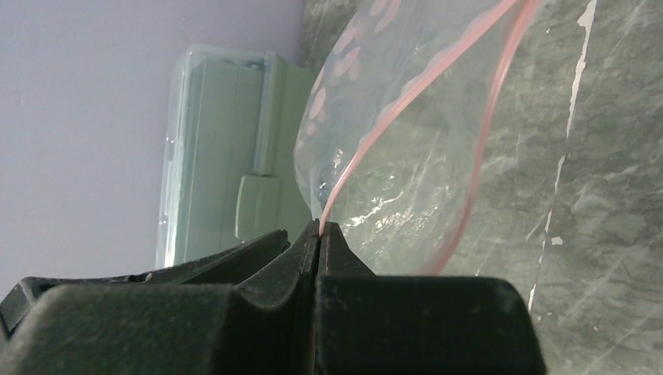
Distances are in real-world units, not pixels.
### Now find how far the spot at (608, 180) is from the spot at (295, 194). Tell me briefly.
approx 374mm

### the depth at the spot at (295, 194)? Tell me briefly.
508mm from the camera.

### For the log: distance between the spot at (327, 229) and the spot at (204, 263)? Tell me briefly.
I get 83mm.

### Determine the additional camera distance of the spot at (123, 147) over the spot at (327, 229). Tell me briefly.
Something like 439mm.

